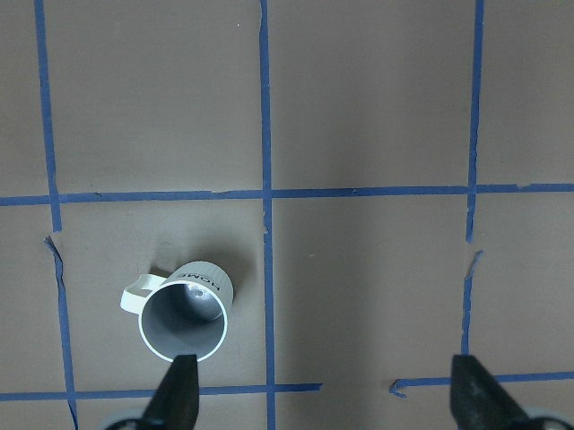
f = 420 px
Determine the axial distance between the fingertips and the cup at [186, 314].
Roughly 0.323 m ahead of the tips.

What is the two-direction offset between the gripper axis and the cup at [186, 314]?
You'd move 0.136 m to the left and 0.096 m down.

